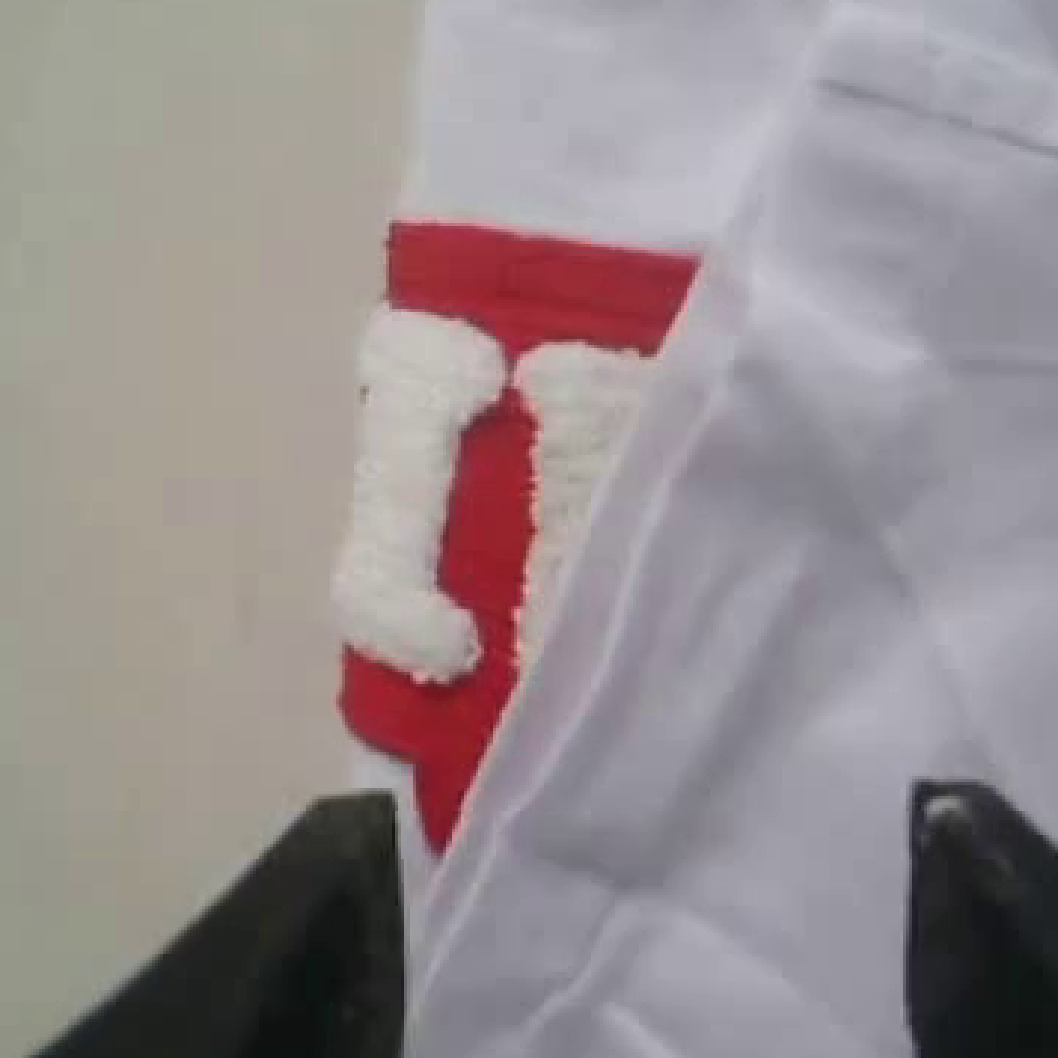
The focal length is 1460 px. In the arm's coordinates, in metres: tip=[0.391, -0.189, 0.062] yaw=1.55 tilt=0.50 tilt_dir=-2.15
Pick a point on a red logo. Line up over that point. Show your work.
Red logo: pixel (465, 500)
Going straight down, the gripper lands at: (851, 738)
Offset right in the picture ≈ -0.046 m
Offset up in the picture ≈ 0.027 m
Picture right, in the arm's axes = (cos(yaw), sin(yaw)) = (cos(1.55), sin(1.55)) = (0.021, 1.000)
Picture up, in the arm's axes = (-sin(yaw), cos(yaw)) = (-1.000, 0.021)
Move = offset right × picture right + offset up × picture up = -0.046 × (0.021, 1.000) + 0.027 × (-1.000, 0.021) = (-0.028, -0.045) m
New position = tip + move = (0.391, -0.189) + (-0.028, -0.045) = (0.363, -0.234) m
Distance to move = √((-0.028)² + (-0.045)²) = 0.053 m
Already lined up (within 0.02 m)? 0.053 ≥ 0.02, so no
